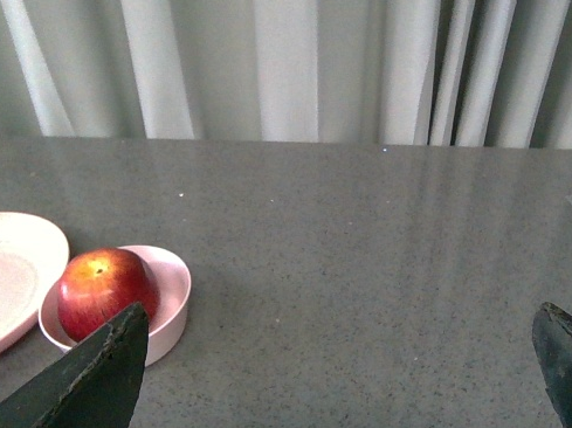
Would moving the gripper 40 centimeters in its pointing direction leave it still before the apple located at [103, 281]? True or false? False.
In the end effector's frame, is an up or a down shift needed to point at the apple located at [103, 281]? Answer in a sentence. In the gripper's frame, the vertical direction toward the apple located at [103, 281] is down.
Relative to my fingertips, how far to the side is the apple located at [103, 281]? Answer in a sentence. To be in line with the apple located at [103, 281], the fingertips should slide 16.0 centimeters left.
